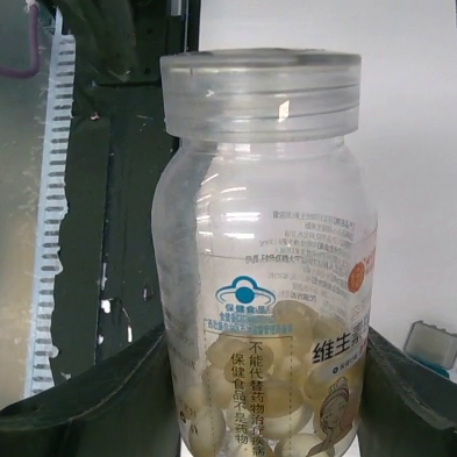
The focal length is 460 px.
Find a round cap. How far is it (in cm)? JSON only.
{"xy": [235, 95], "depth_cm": 7.8}
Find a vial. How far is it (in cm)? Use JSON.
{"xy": [264, 216], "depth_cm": 8.3}
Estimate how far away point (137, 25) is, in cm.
42.4
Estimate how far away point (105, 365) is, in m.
0.101
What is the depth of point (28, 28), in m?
0.443
